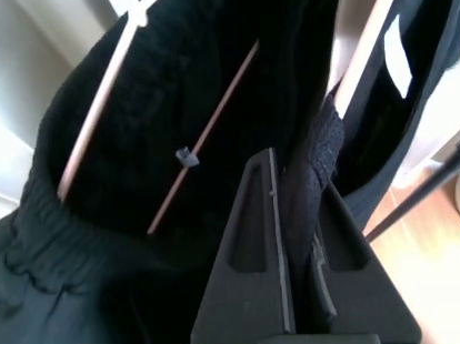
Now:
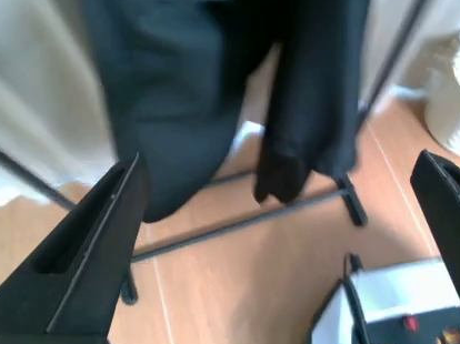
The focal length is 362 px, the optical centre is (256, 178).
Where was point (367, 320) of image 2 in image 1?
out of view
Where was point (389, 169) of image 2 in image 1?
[412, 253]
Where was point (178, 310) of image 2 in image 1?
out of view
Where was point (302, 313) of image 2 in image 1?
out of view
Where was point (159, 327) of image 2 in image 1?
out of view
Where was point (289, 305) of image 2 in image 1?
out of view
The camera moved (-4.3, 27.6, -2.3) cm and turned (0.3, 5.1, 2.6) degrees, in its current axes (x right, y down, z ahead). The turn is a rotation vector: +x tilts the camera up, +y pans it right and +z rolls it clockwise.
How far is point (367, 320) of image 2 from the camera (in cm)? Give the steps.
Same point in image 1: out of view, so can't triangulate
Estimated depth ~ 81.5 cm
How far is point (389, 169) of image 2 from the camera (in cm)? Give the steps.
Same point in image 1: (412, 253)
Lens distortion: small
Without the rotation = (412, 253) rotated by (-0.3, -5.1, -2.6) degrees = (378, 246)
Shift in y = 246 - 169 = 77 px
Pixels from centre = 246 - 178 = 68 px
Depth = (focal length * move down - pixels from centre * move ahead) / shift = (362 * 27.6 - 68 * (-2.3)) / 77 = (9991.2 - (-156.4)) / 77 = 10147.6 / 77 = 131.8 cm
